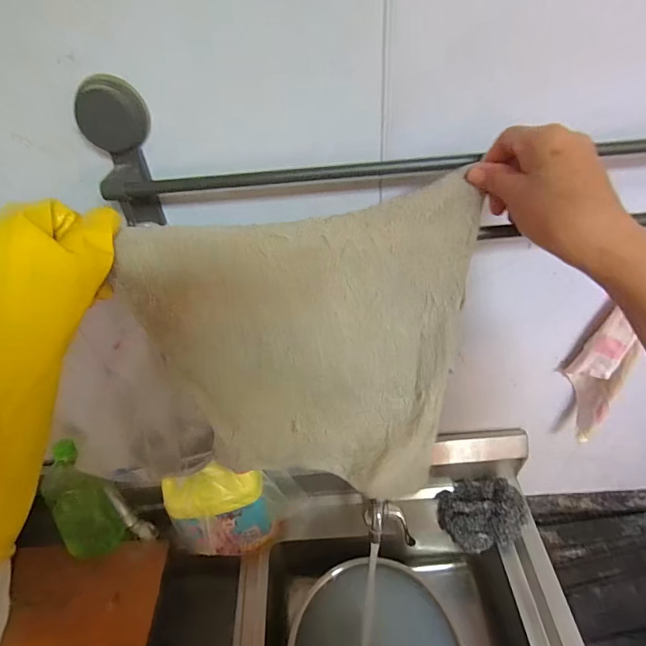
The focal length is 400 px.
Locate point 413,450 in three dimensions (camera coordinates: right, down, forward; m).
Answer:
(0.104, 0.146, 0.464)

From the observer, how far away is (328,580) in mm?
733

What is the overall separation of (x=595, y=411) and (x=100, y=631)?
846 mm

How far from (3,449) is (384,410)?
32.9 cm

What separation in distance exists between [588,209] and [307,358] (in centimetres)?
24.9

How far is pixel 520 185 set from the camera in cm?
29.6

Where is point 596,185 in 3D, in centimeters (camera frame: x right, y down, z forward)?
(17.7, -8.9, 26.1)

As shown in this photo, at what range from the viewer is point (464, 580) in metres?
0.811

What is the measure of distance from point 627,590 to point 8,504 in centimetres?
106.0

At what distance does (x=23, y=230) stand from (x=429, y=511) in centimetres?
84.7

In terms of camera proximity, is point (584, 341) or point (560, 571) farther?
point (560, 571)

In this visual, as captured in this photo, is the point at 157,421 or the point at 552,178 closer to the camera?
the point at 552,178

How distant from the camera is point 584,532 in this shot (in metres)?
0.875

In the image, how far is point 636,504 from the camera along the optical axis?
89.4 centimetres

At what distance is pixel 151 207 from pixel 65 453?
458mm

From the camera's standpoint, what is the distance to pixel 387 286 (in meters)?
0.362

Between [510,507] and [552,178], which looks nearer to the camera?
[552,178]

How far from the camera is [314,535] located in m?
0.771

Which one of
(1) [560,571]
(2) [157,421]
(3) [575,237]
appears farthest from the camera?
(1) [560,571]

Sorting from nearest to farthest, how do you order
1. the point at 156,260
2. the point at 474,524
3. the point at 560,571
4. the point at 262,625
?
the point at 156,260
the point at 262,625
the point at 474,524
the point at 560,571

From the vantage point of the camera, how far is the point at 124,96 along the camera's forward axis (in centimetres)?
34.4

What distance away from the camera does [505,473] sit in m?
0.783

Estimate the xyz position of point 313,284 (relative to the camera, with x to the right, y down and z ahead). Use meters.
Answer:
(-0.009, -0.034, 0.351)
